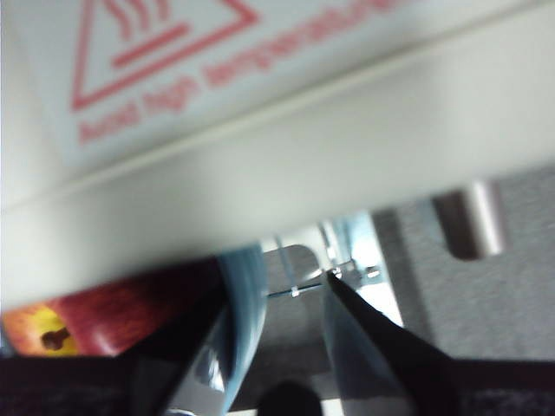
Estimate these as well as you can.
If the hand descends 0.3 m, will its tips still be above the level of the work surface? Nope.
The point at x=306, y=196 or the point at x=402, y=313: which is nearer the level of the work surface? The point at x=402, y=313.
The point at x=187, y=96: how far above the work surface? Around 0.208 m.
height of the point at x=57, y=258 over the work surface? Around 0.207 m.
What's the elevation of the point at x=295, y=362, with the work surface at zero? Around 0.000 m.
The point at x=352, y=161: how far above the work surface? Around 0.204 m.
